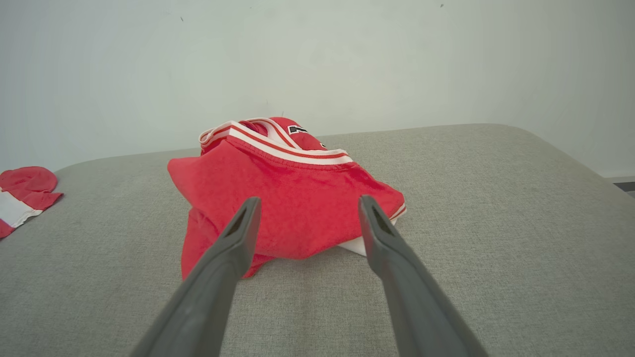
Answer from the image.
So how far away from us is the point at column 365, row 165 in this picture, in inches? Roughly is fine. 14
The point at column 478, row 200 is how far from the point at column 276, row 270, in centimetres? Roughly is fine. 24
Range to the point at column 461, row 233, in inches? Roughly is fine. 9
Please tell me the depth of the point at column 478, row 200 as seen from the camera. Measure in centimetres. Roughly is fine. 28
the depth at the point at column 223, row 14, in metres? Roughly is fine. 0.53
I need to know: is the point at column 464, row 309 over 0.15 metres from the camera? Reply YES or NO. YES
